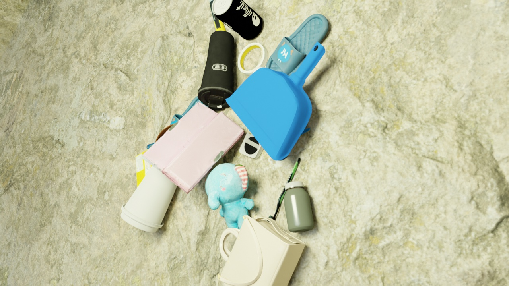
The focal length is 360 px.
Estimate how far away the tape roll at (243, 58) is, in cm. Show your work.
Edges: (251, 43), (251, 74)
Actual span parallel to the image plane ~ 8.8 cm
Span in pixels = 74 - 43 = 31 px
Depth = focal length * actual span / span in pixels = 360 * 8.8 / 31 = 102.2 cm
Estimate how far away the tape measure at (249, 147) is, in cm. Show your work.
Edges: (251, 134), (242, 154)
Actual span parallel to the image plane ~ 5.9 cm
Span in pixels = sqrt((251 - 242)**2 + (154 - 134)**2) = 22 px
Depth = focal length * actual span / span in pixels = 360 * 5.9 / 22 = 96.5 cm
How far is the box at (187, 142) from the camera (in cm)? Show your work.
Edges: (223, 113), (164, 175)
Actual span parallel to the image plane ~ 22.5 cm
Span in pixels = sqrt((223 - 164)**2 + (175 - 113)**2) = 86 px
Depth = focal length * actual span / span in pixels = 360 * 22.5 / 86 = 94.2 cm
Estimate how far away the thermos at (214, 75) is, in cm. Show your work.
Edges: (228, 32), (211, 109)
Actual span parallel to the image plane ~ 22.8 cm
Span in pixels = sqrt((228 - 211)**2 + (109 - 32)**2) = 79 px
Depth = focal length * actual span / span in pixels = 360 * 22.8 / 79 = 103.9 cm
